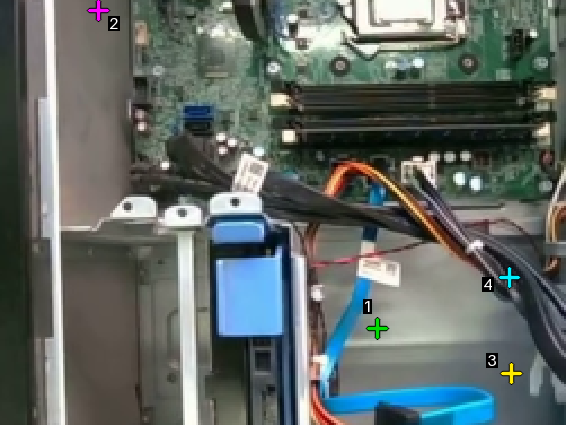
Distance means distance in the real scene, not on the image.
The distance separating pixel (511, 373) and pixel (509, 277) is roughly 10 cm.
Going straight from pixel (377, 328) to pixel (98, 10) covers 23 cm.
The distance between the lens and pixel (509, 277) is 27 cm.
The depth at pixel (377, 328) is 35 cm.
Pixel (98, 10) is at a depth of 31 cm.
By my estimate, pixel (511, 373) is 34 cm from the camera.
